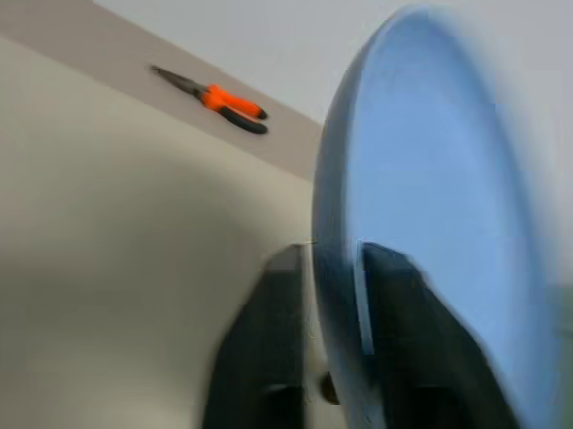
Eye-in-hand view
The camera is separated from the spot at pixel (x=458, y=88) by 0.200 m.
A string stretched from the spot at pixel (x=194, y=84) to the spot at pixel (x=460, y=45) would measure 0.404 m.
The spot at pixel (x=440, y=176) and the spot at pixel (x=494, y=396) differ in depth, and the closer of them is the spot at pixel (x=494, y=396).
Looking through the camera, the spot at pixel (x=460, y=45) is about 0.196 m away.
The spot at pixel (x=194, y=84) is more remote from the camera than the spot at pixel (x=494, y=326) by 0.340 m.
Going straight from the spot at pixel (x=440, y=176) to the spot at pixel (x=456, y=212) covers 0.021 m.
